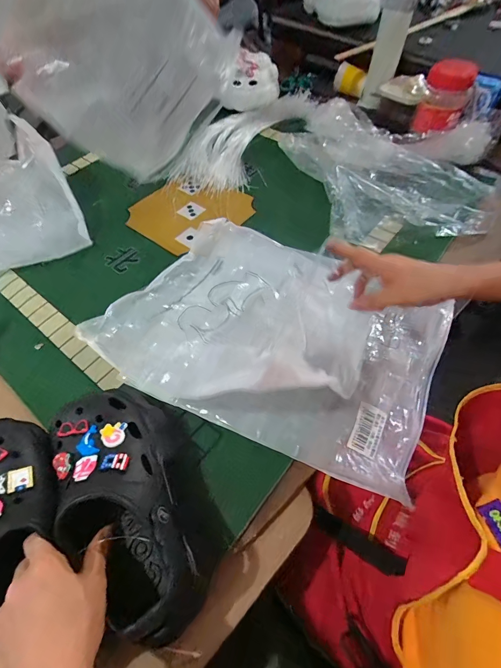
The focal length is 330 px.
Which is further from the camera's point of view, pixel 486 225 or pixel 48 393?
pixel 486 225

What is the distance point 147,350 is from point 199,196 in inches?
15.35

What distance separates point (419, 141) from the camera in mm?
779

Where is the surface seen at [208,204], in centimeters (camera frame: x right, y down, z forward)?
(-8.7, -26.7, 67.5)

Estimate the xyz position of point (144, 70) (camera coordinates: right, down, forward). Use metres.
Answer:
(-0.188, -0.470, 0.586)

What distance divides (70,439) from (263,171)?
2.234ft

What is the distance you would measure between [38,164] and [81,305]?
1.212 ft

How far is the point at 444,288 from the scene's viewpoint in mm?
360

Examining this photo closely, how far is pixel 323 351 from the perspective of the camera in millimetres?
436

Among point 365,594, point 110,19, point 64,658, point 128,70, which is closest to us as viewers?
point 64,658

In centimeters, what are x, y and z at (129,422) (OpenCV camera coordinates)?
(-12.8, 9.3, 34.7)

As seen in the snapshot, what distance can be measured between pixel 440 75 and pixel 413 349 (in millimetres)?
654

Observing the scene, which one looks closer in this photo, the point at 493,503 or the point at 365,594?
the point at 493,503

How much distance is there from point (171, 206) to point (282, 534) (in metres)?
0.60

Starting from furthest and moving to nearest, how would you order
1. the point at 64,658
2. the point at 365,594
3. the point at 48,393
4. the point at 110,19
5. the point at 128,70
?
the point at 128,70, the point at 110,19, the point at 48,393, the point at 365,594, the point at 64,658

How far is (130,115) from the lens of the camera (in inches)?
24.14

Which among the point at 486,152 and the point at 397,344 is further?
the point at 486,152

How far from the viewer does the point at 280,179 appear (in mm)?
734

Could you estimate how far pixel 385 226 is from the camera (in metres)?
0.63

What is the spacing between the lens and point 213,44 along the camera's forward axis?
0.60 meters

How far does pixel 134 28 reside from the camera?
53.6 cm

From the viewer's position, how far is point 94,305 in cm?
52.6

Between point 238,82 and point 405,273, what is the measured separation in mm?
778
